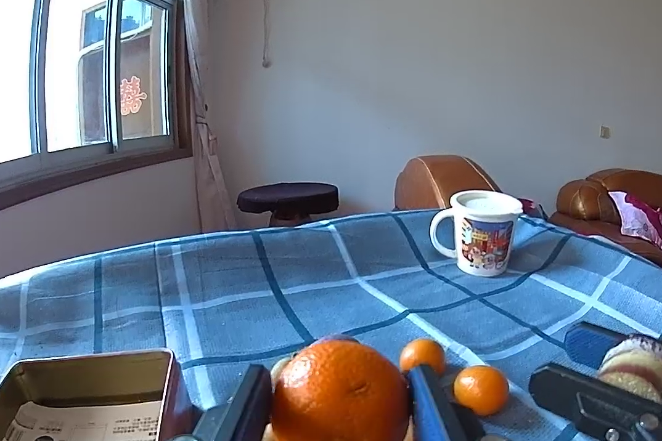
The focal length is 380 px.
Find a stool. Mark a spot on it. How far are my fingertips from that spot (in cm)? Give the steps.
Where the fingertips would meet: at (338, 375), depth ≈ 13.1 cm
Stool: at (290, 201), depth ≈ 206.4 cm
Ahead = object depth - fingertip depth = 206.4 - 13.1 = 193.3 cm
Right of the fingertips ≈ -27.4 cm
Down from the fingertips ≈ -45.7 cm
Distance = √(ahead² + right² + down²) = √(193.3² + (-27.4)² + (-45.7)²) = 200.5 cm
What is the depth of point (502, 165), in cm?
239.7
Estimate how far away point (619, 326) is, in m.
0.328
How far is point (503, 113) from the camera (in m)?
2.256
